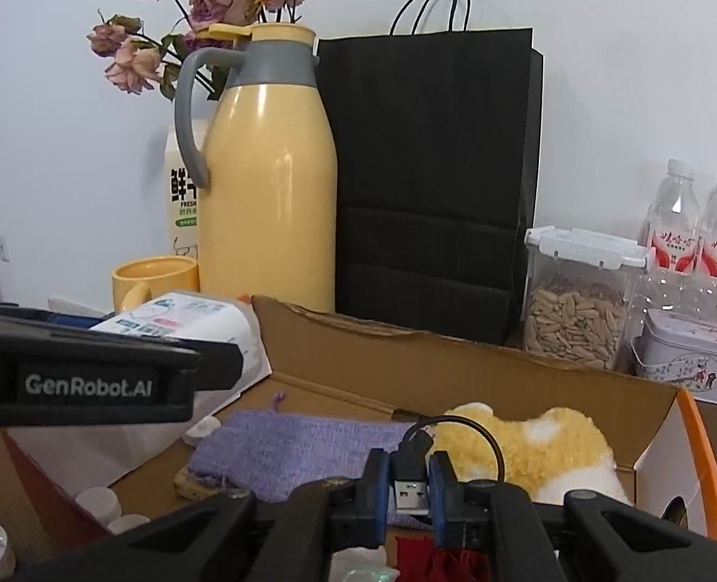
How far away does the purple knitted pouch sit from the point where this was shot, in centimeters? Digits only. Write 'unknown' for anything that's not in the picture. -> 27.8
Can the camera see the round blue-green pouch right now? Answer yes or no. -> No.
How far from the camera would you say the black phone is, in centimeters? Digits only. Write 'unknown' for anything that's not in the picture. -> unknown
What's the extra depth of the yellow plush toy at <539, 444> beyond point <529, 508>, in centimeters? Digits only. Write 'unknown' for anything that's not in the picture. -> 13.1
